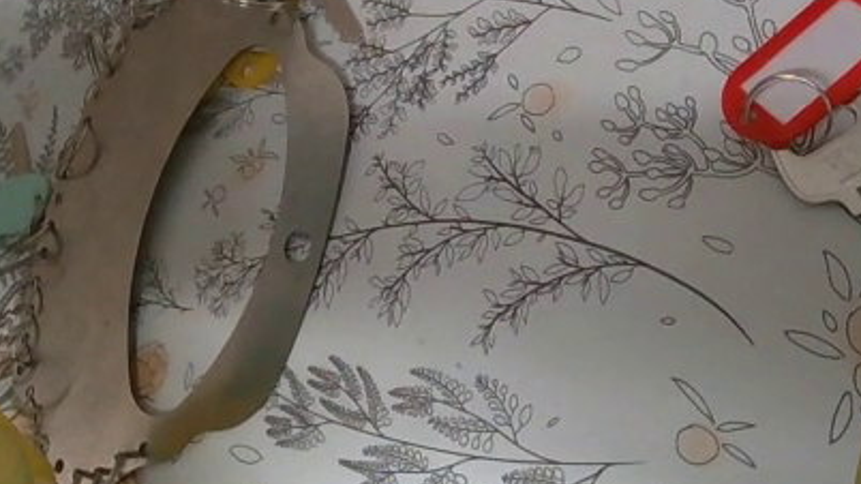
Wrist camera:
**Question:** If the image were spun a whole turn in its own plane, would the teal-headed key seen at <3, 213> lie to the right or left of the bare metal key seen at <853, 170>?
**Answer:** Left

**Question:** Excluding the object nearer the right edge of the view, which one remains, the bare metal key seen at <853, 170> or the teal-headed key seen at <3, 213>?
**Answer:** The teal-headed key

